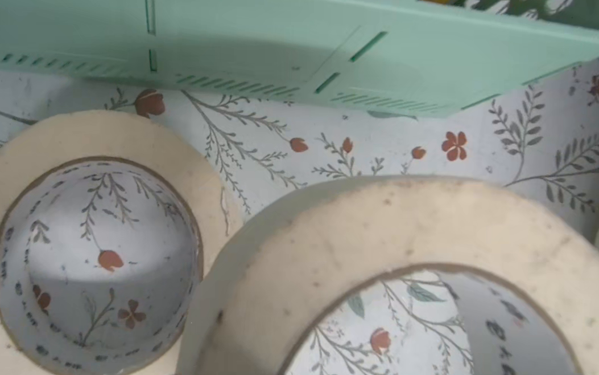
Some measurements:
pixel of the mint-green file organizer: (86, 8)
